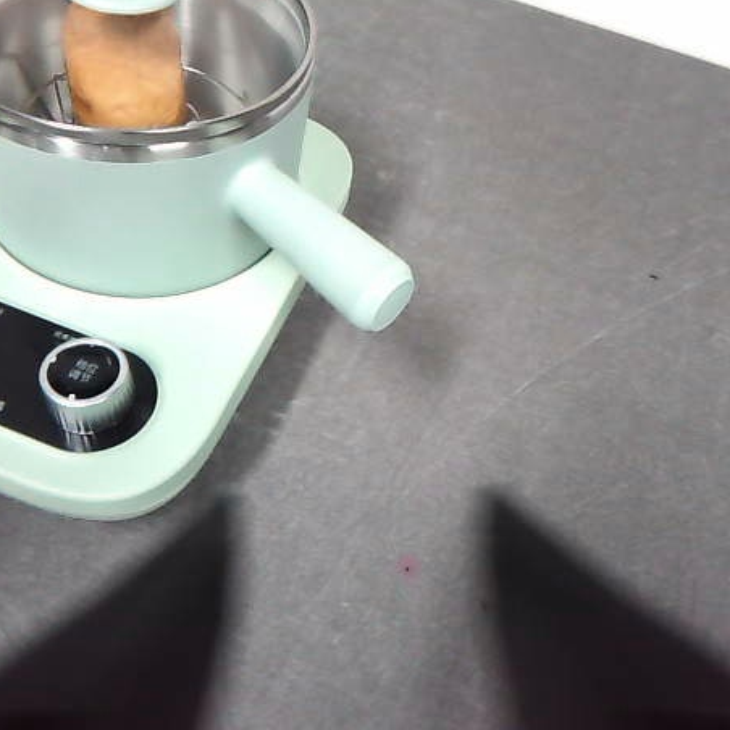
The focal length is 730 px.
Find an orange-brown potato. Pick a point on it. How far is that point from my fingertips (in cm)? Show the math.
Where the fingertips would meet: at (362, 514), depth ≈ 12.3 cm
Orange-brown potato: at (123, 71), depth ≈ 30.2 cm
Ahead = object depth - fingertip depth = 30.2 - 12.3 = 17.9 cm
Right of the fingertips ≈ -9.7 cm
Down from the fingertips ≈ -14.1 cm
Total distance = sqrt(ahead^2 + right^2 + down^2) = sqrt(17.9^2 + (-9.7)^2 + (-14.1)^2) = 24.8 cm
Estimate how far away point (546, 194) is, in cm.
50.4
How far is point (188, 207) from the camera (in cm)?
29.5
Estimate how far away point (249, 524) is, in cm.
33.5
